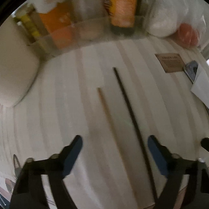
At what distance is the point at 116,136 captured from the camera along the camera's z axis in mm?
127

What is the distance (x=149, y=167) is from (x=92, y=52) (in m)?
0.223

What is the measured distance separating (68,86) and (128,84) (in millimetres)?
96

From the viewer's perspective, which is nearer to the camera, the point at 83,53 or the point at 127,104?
the point at 127,104

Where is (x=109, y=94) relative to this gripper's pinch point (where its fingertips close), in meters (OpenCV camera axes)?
(-0.006, -0.056, 0.016)

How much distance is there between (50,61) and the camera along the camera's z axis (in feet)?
0.581

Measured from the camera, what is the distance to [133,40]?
6.95 inches

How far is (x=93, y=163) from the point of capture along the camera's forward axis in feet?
0.389

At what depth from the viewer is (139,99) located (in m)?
0.138

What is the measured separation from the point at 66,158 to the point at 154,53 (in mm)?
224

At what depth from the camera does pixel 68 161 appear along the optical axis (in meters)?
0.069

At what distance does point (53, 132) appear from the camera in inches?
5.28

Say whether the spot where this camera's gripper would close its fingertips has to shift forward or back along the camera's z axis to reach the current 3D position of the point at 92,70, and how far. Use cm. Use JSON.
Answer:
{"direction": "forward", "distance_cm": 3.0}

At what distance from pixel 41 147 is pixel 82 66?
0.158 m

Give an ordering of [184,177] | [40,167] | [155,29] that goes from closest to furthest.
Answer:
1. [40,167]
2. [184,177]
3. [155,29]

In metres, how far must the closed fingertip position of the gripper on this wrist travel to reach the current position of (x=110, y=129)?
0.009

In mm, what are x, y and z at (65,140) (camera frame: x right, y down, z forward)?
(-60, 53, 130)

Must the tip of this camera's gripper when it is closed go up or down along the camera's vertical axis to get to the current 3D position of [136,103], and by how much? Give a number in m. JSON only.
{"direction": "up", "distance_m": 0.042}

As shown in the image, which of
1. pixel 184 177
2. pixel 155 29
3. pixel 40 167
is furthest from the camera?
pixel 155 29

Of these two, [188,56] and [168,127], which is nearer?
[168,127]

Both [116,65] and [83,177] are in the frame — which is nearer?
[83,177]

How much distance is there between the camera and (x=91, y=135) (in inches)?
5.11

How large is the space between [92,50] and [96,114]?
5.01 inches

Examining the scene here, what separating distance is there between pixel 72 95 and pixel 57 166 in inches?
4.32

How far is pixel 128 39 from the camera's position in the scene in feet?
0.584

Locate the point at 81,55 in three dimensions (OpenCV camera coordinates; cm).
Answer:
(-4.7, -9.5, 17.2)

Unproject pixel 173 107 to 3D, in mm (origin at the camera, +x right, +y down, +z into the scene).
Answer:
(110, 3, 130)
